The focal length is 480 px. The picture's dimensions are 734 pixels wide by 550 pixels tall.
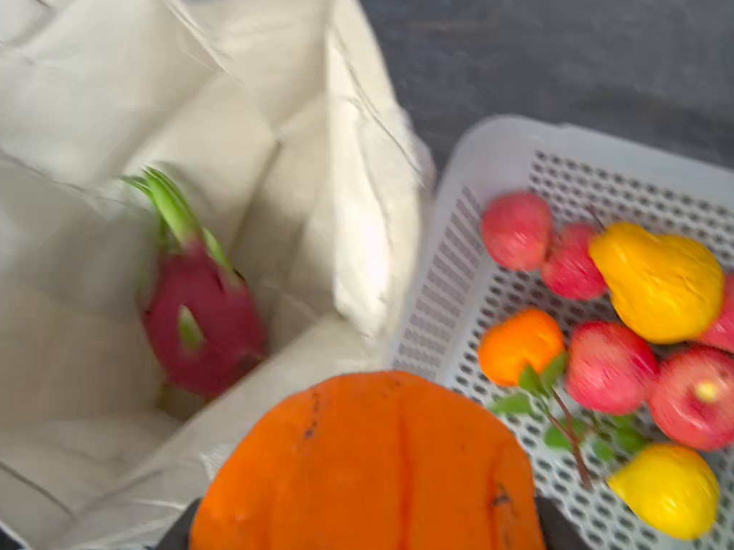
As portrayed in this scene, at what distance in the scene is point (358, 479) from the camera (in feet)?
0.25

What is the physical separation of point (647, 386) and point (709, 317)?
57 mm

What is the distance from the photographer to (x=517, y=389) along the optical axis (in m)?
0.35

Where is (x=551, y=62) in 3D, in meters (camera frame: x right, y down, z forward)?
(0.170, -0.184, 0.439)

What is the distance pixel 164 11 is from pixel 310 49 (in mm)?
97

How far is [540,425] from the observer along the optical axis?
1.269ft

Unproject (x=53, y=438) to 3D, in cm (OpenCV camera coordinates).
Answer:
(-21.2, 10.3, 33.4)

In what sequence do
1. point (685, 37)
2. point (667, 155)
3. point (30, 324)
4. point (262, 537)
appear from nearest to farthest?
1. point (262, 537)
2. point (667, 155)
3. point (30, 324)
4. point (685, 37)

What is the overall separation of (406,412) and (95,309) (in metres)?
0.39

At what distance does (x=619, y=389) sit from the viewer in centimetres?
32.5

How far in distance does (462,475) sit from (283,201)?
0.42 m

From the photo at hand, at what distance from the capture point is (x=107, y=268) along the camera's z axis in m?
0.40

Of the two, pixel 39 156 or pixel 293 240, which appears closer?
pixel 39 156

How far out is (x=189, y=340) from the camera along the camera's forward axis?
1.233ft

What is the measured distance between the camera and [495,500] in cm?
7.8

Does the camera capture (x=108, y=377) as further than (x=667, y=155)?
Yes

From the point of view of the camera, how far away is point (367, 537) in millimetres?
71

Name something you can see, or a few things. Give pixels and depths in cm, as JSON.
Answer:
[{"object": "orange fruit", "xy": [372, 530], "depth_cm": 7.1}, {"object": "dragon fruit", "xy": [200, 321], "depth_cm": 37.9}]
